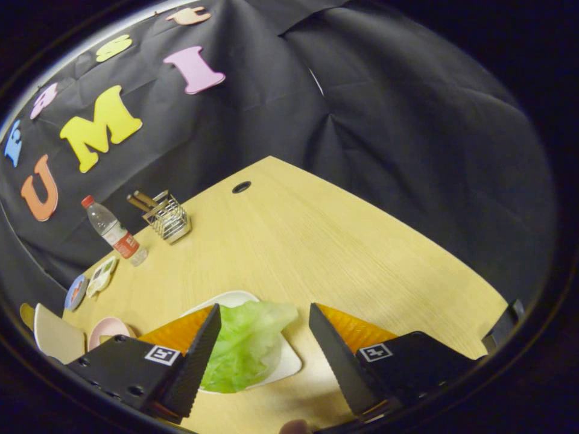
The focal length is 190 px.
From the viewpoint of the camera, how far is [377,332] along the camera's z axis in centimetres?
8.7

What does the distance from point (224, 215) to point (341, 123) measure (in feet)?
2.09

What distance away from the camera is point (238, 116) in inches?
25.29

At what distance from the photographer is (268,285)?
0.749 feet

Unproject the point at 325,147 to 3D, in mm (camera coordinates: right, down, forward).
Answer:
(173, -361, 829)

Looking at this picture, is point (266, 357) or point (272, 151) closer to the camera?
point (266, 357)

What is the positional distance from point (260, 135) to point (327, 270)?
69.0cm

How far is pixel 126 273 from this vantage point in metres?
0.36

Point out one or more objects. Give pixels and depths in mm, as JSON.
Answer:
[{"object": "white tray", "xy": [286, 362], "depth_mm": 131}, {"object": "wooden table", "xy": [337, 253], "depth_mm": 237}]

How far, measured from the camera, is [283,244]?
28.5 centimetres

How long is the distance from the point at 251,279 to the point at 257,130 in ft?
2.22

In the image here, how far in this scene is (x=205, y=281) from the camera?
266 mm

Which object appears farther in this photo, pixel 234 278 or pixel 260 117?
pixel 260 117

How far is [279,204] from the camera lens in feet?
1.27

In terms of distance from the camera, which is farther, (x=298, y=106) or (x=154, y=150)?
(x=298, y=106)

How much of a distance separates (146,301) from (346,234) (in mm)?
377

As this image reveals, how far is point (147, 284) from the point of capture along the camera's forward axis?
0.30 meters

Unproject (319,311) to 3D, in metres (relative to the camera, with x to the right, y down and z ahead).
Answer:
(0.023, 0.078, 0.124)
